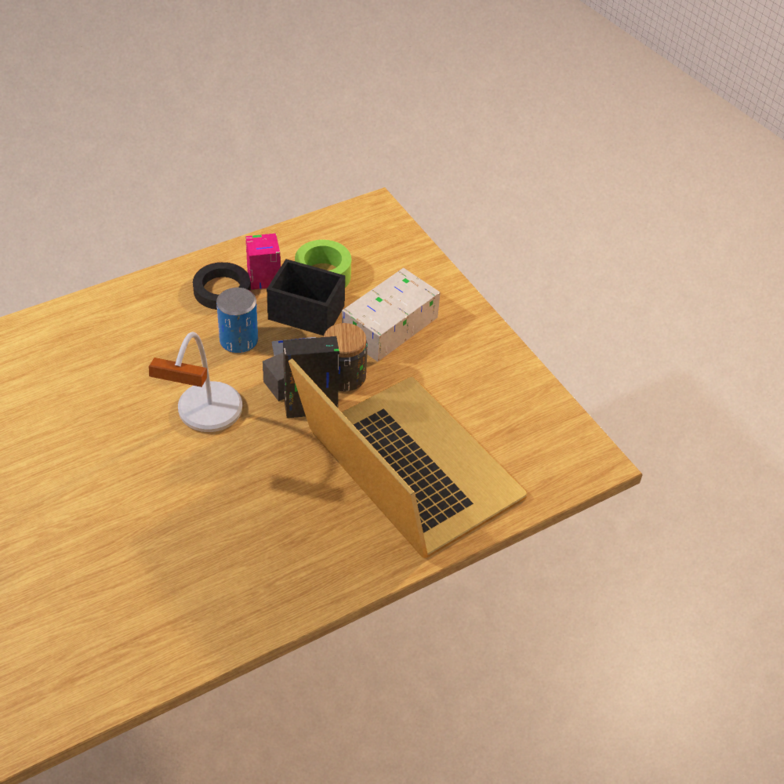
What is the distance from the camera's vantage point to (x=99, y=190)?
4.088 meters

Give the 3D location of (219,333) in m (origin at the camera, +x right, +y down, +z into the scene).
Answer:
(-0.327, -0.111, 2.360)

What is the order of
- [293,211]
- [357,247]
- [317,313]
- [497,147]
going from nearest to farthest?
[317,313]
[357,247]
[293,211]
[497,147]

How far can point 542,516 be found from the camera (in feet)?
7.056

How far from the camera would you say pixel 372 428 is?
2.249 meters

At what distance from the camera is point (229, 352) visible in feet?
7.795

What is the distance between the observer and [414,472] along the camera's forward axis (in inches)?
86.09

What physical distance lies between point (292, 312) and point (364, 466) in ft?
1.540

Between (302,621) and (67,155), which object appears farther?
(67,155)

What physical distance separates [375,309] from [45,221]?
1.967 metres

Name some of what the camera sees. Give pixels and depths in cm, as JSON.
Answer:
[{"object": "box", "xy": [315, 365], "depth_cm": 217.9}]

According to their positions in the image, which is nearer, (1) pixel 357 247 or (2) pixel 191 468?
(2) pixel 191 468

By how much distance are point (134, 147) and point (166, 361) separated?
241.5 cm

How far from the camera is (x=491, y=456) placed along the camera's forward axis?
2.220 meters

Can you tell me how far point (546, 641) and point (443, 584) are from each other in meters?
0.294

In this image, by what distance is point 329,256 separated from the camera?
2540 millimetres

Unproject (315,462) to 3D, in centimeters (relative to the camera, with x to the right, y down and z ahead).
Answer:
(-13.6, 12.6, 220.6)

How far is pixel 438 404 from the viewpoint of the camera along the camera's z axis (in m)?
2.297
